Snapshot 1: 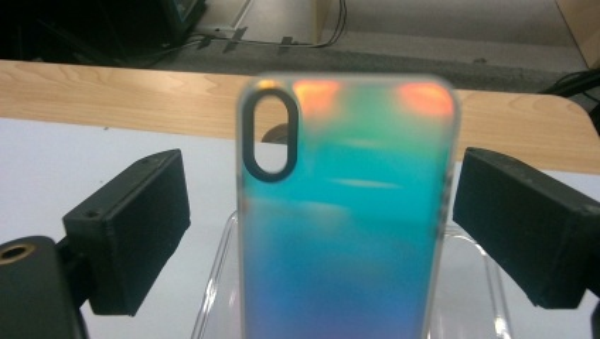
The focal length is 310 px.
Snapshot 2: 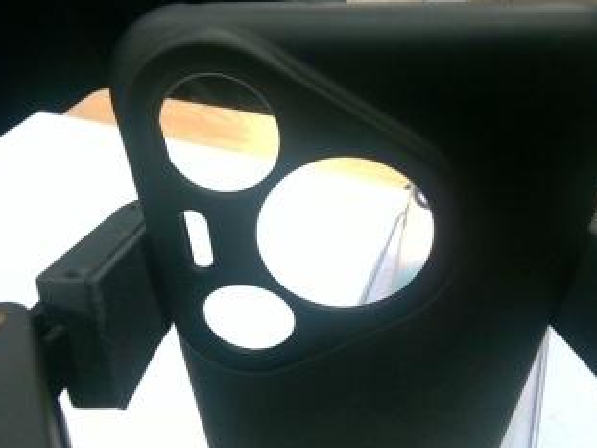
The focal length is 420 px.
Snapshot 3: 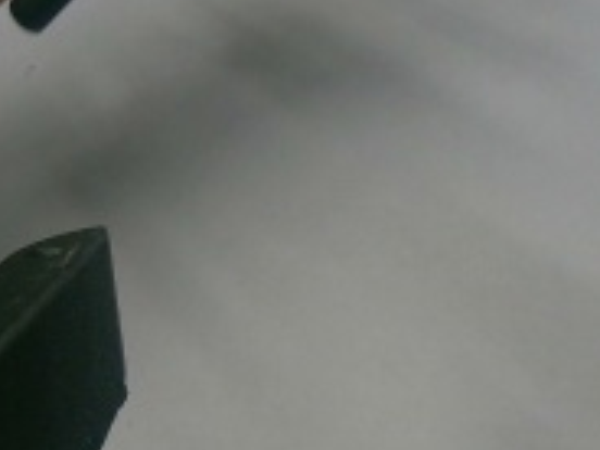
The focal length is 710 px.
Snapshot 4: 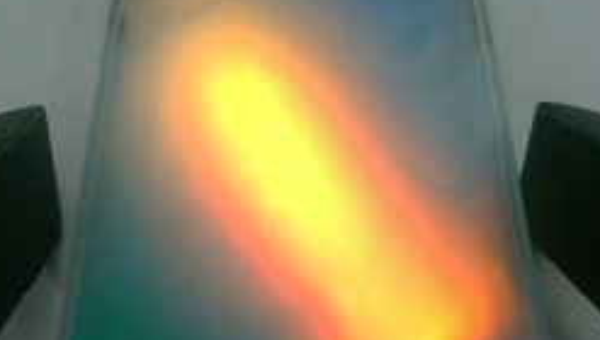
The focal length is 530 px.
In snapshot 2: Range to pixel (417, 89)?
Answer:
2.5 in
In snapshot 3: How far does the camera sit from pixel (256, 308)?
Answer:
8.8 in
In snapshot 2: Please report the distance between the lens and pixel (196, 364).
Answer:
3.6 in
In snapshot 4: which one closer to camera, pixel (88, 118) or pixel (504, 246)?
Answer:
pixel (504, 246)
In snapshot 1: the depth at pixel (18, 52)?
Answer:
46.3 in
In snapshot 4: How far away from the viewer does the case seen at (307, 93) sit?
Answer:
3.4 in
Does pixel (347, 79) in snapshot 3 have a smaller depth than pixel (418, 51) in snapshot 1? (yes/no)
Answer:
yes
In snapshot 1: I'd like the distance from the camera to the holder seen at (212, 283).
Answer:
7.1 in
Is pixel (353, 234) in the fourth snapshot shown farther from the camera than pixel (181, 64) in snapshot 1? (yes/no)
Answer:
no
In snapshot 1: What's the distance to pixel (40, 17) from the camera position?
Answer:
43.6 in
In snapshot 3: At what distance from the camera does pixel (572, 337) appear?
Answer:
6.8 in
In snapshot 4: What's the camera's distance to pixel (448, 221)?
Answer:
3.2 in
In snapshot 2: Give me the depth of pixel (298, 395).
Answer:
3.6 in
